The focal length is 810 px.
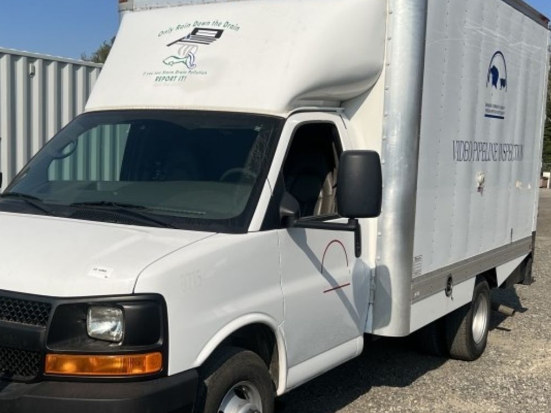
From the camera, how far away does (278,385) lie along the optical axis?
15.1ft

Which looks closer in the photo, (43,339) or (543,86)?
(43,339)

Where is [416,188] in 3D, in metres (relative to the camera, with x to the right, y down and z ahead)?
(0.96, -0.12, 5.59)

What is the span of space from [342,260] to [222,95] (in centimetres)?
128

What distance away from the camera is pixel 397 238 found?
5465mm

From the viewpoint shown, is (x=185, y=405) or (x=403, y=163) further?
(x=403, y=163)

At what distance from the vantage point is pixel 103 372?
3.59 metres

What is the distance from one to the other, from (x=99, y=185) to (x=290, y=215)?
1170mm

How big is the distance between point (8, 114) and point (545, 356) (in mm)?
7634

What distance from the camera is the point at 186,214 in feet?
14.4

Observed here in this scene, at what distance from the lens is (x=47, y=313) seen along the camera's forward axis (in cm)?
359

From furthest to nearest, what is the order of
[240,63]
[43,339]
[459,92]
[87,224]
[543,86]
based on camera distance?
[543,86] → [459,92] → [240,63] → [87,224] → [43,339]

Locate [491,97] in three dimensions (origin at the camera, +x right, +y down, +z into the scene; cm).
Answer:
(189, -95, 721)

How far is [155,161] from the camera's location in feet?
15.9

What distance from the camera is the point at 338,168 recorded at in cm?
442

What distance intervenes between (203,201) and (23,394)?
1.46m

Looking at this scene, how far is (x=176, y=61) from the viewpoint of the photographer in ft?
17.2

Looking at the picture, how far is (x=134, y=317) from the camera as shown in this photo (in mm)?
3564

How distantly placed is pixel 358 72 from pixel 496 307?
5.94 metres

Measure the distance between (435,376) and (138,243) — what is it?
13.2 feet

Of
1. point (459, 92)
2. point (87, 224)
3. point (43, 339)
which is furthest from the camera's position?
point (459, 92)

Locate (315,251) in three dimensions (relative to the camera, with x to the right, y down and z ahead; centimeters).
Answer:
(24, 27, 483)

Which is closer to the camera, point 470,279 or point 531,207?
point 470,279
